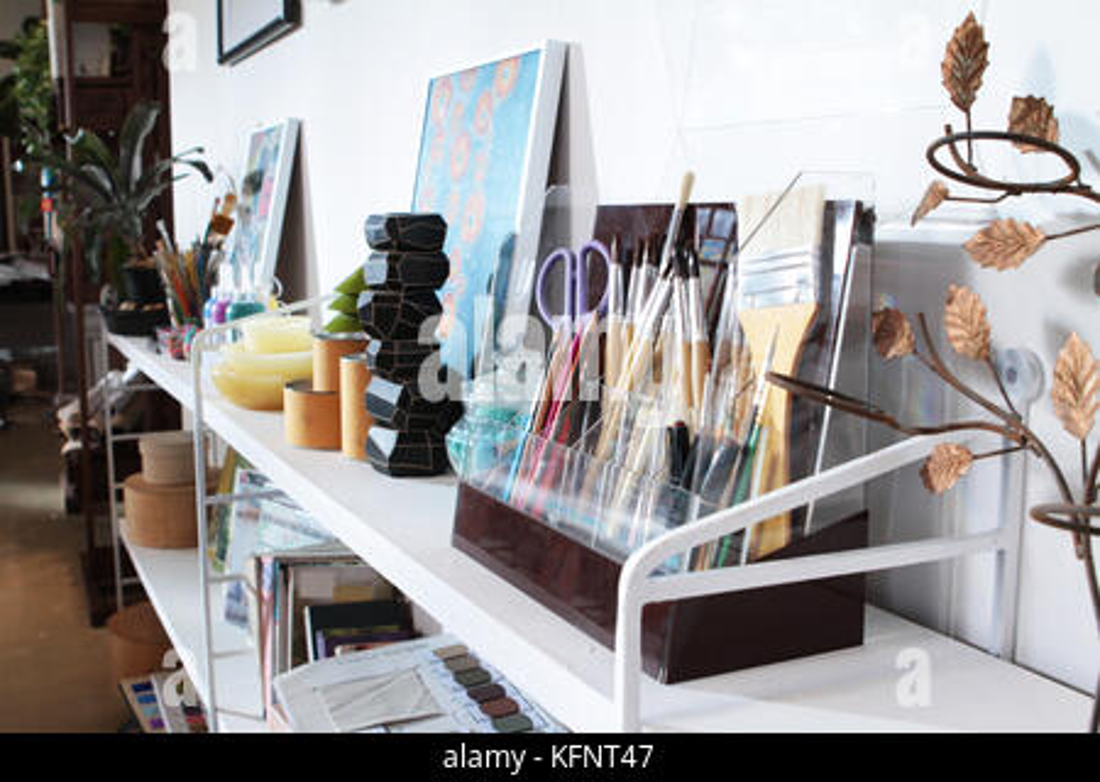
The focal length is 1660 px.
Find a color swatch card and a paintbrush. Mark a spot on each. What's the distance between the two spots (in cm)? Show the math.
Color swatch card: at (407, 692), depth ≈ 136.2 cm
Paintbrush: at (783, 318), depth ≈ 98.3 cm
Offset in the image plane ≈ 38.6 cm
Depth offset = 136.2 - 98.3 = 37.9 cm
Total distance = √(offset in the image plane² + depth offset²) = √(38.6² + 37.9²) = 54.1 cm
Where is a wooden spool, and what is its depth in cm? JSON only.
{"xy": [353, 406], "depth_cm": 133.4}
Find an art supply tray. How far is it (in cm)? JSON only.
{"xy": [600, 543], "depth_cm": 97.1}
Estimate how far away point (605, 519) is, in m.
0.973
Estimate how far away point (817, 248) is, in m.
0.983
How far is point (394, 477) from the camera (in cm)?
128.2
